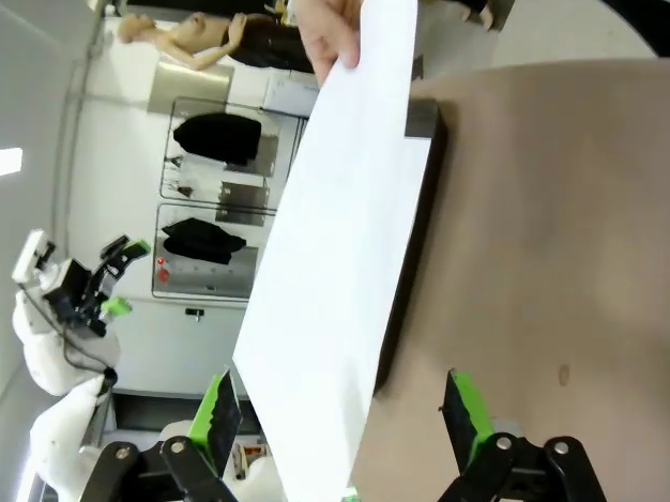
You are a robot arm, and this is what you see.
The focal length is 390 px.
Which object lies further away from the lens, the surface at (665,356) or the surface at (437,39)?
the surface at (437,39)

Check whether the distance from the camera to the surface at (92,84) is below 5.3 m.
yes

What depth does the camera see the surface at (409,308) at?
approx. 0.45 m

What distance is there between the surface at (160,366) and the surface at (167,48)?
approx. 3.59 m

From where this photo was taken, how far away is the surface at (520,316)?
approx. 0.29 m

